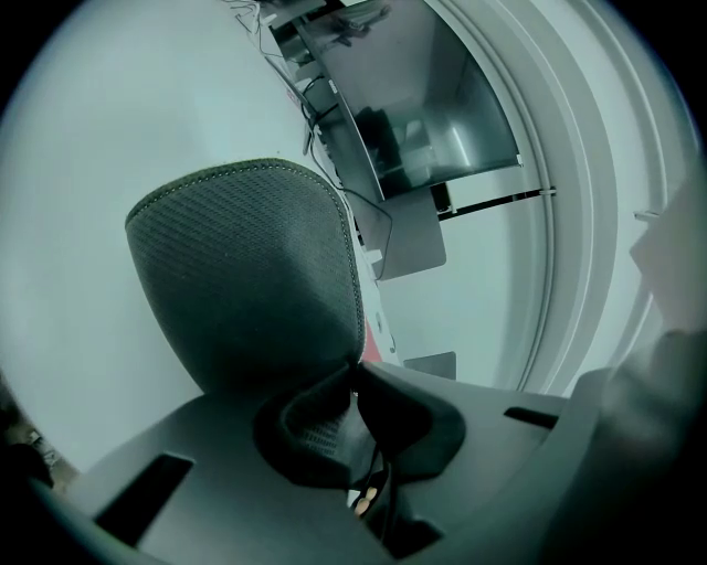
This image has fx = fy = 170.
- checking depth order, the point at (370, 155) or the point at (457, 361) nearer the camera? Format: JSON
- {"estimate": "point at (370, 155)"}
- what is distance of the point at (377, 318) to the camera
Answer in centimeters. Format: JSON
- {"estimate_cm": 51.9}
- Which has more distance from the camera: the point at (429, 214) or the point at (460, 187)? Format: JSON
- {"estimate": "point at (460, 187)"}
- What's the camera depth reading for the point at (309, 135) (centimeters)? Format: JSON
- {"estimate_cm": 33.8}
- Work out how far the point at (310, 126) is from the camera's viewpoint. Answer in centimeters. Format: JSON
- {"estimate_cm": 34.9}
- Measure how far the point at (310, 126) and the point at (377, 318) are from each other. Answer in centimeters. Format: JSON
- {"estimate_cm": 59.0}
